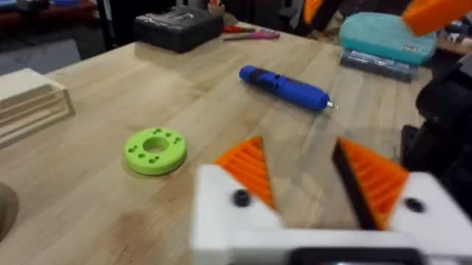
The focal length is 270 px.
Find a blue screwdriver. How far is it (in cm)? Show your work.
Location: (284, 87)
Edge pixels: (239, 69), (332, 106)
Size in pixels = √((332 - 239)² + (106 - 69)²) = 100 px
True size ≈ 21.6 cm
Depth = focal length × true size / size in pixels = 270 × 21.6 / 100 = 58.3 cm
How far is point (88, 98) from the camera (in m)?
0.52
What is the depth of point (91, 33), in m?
3.13
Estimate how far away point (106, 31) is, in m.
2.58
